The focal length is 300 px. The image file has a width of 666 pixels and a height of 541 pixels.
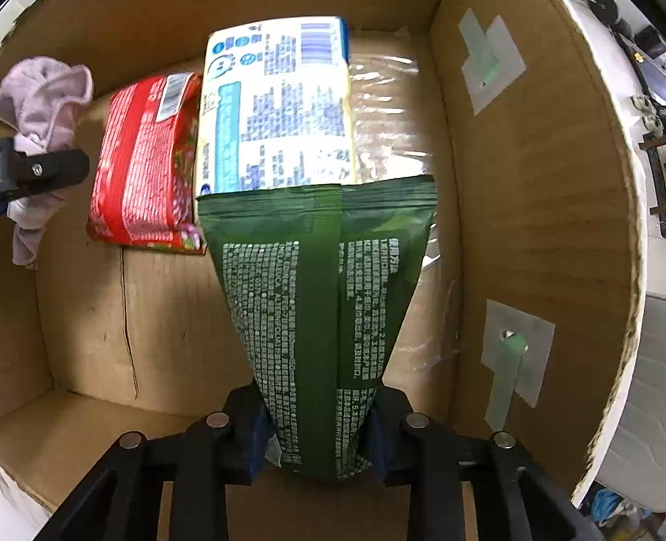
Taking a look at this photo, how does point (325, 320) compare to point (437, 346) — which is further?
point (437, 346)

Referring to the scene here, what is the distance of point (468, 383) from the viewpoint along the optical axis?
14.2 centimetres

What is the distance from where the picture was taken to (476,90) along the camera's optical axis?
10.7cm

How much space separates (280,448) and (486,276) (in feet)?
0.373

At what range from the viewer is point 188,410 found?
0.552 feet

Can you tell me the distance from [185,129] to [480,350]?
19.7 cm

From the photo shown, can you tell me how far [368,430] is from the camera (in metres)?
0.081

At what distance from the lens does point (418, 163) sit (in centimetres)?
15.2

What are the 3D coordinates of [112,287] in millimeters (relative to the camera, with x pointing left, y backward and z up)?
(155, -166, -10)

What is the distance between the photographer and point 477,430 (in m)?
0.123

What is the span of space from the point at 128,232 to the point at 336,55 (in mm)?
143

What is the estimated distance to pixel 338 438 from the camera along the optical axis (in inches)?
3.20

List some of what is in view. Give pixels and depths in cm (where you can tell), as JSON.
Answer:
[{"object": "red packet", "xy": [141, 172], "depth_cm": 13.3}, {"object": "green foil pouch", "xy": [323, 298], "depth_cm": 7.3}, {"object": "towel", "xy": [42, 106]}, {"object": "box", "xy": [533, 203]}, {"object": "yellow-and-blue pack", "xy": [274, 102], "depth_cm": 10.5}, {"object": "clear plastic wrap", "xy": [396, 120]}]

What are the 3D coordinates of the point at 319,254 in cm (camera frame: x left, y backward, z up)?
(0.3, -7.3, 0.4)

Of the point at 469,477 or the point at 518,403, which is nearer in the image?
the point at 469,477

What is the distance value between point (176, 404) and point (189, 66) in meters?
0.237

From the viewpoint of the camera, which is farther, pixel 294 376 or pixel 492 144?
pixel 492 144

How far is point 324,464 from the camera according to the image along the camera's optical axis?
0.085m
